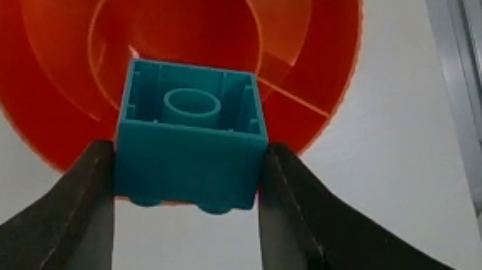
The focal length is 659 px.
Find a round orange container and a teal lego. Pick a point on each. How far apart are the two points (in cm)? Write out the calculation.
Round orange container: at (35, 15), depth ≈ 29.4 cm
Teal lego: at (189, 132), depth ≈ 13.8 cm
Offset in the image plane ≈ 7.9 cm
Depth offset = 29.4 - 13.8 = 15.6 cm
Total distance = √(offset in the image plane² + depth offset²) = √(7.9² + 15.6²) = 17.5 cm
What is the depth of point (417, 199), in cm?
38.8
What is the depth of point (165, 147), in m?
0.14
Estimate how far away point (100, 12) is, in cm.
22.8
